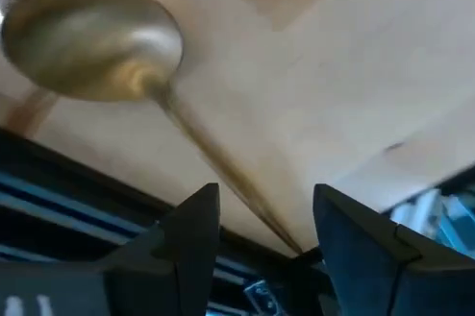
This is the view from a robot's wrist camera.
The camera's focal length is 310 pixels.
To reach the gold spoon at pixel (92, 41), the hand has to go left.
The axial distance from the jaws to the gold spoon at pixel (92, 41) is 2 centimetres.
